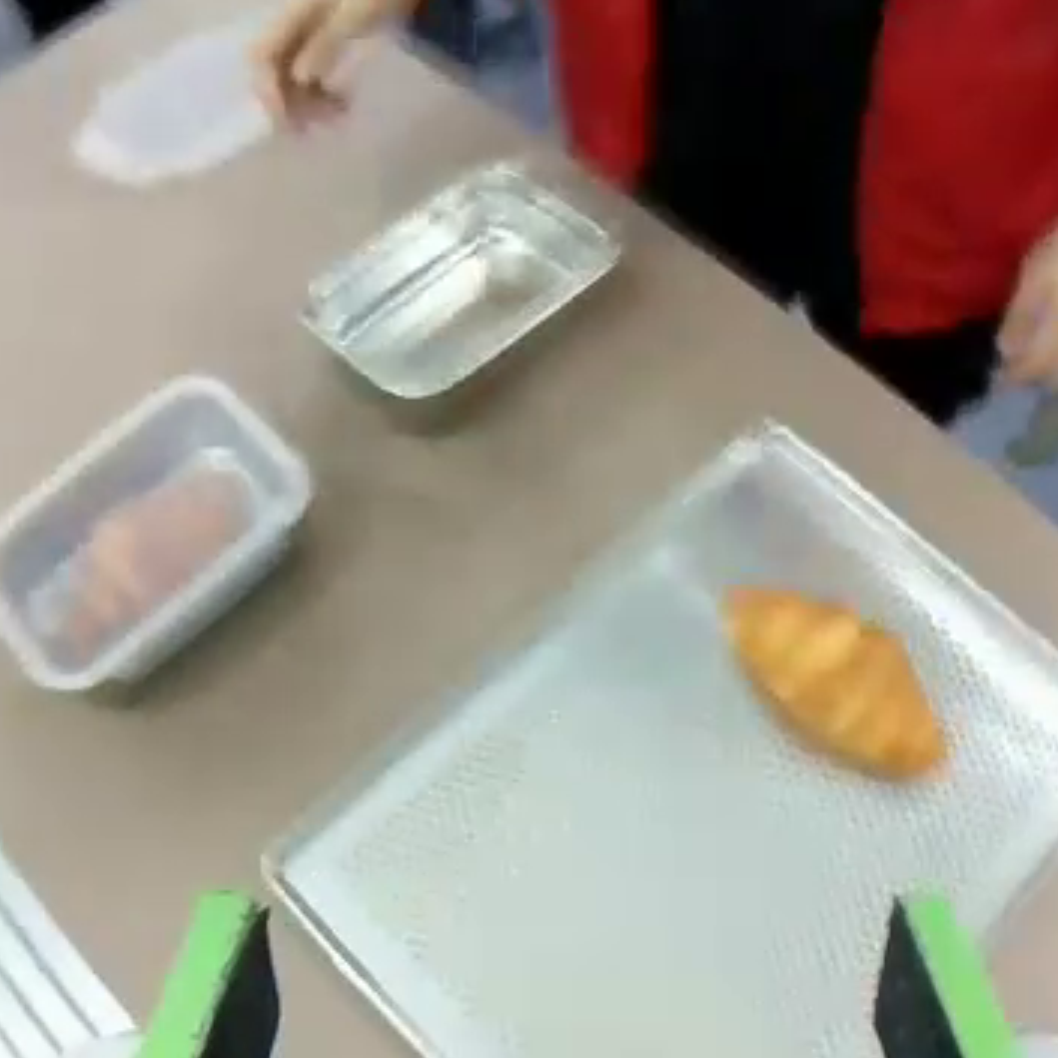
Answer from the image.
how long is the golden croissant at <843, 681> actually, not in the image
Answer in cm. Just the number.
14
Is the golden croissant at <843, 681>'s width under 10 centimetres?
Yes
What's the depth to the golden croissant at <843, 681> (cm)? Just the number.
56
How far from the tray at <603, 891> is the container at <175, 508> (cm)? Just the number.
34
